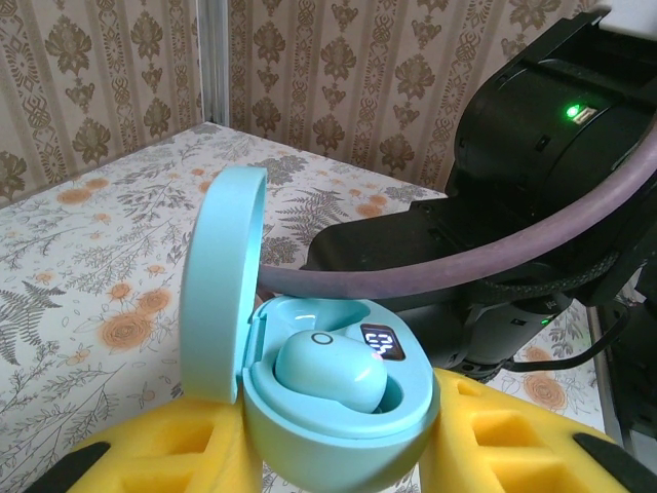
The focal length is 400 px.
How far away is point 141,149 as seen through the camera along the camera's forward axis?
0.72 meters

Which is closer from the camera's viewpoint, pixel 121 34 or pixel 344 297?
pixel 344 297

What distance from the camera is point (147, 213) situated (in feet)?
1.73

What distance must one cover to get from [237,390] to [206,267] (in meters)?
0.03

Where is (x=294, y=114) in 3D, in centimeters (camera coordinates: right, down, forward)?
(-7.6, -26.5, 79.9)

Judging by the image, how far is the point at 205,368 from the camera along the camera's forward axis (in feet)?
0.23

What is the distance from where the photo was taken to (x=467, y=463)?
58 millimetres

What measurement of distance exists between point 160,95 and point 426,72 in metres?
0.47

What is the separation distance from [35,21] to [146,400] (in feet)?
1.63

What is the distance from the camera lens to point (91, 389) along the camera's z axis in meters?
0.32

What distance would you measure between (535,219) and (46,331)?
0.41 m

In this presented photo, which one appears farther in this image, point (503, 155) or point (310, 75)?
point (310, 75)

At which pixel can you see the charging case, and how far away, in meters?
(339, 416), 0.067 meters

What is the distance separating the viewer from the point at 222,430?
0.07m

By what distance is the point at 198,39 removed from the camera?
29.94 inches

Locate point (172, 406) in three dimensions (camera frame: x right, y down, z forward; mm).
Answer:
(-30, 29, 74)

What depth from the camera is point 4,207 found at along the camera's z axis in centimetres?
52.8

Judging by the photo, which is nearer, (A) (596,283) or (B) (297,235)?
(A) (596,283)
